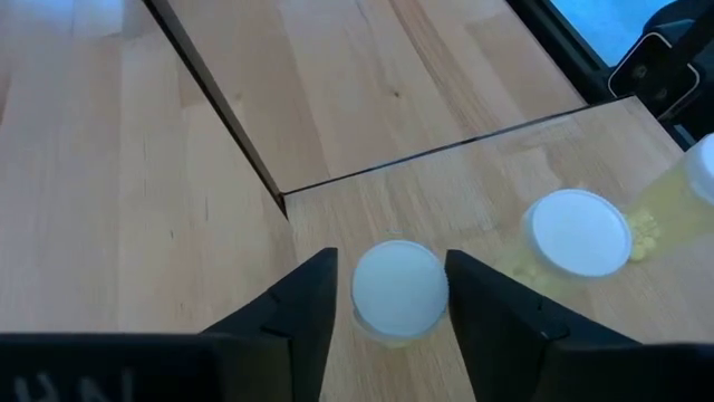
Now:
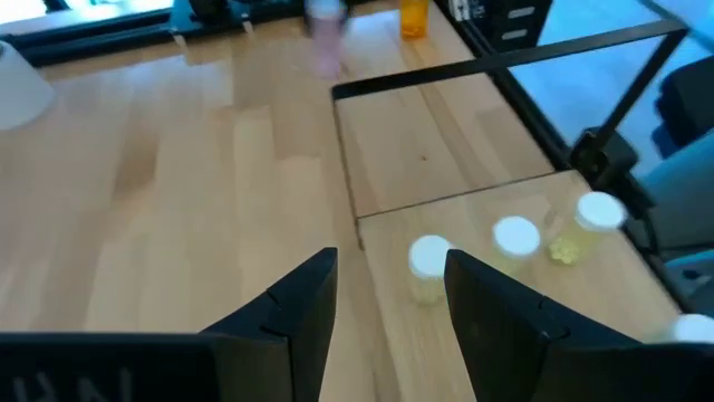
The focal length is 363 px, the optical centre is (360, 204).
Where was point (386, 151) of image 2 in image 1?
[339, 85]
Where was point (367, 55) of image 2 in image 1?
out of view
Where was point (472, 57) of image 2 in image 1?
out of view
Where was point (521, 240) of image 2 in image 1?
[590, 239]
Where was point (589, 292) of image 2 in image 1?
[679, 304]
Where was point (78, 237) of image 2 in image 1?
out of view
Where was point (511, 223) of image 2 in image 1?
[565, 203]
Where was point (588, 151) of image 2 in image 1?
[653, 67]
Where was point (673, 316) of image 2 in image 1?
out of view
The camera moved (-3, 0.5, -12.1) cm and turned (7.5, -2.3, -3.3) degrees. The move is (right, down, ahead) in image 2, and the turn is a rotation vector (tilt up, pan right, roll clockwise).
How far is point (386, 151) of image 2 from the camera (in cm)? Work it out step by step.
In image 1: (339, 85)
Lens distortion: small
With the camera's turn undone = (339, 85) rotated by (-7.5, 2.3, 3.3) degrees = (359, 135)
Shift in x = 359 - 386 = -27 px
Pixels from centre = 359 - 360 = -1 px
Depth = (focal length * move right - pixels from centre * move ahead) / shift = (363 * (-3) - (-1) * (-12.1)) / (-27) = (-1089 - 12.1) / (-27) = -1101.1 / (-27) = 40.8 cm
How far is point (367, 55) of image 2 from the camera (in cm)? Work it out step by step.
In image 1: out of view, so can't triangulate
Depth ~ 51.7 cm
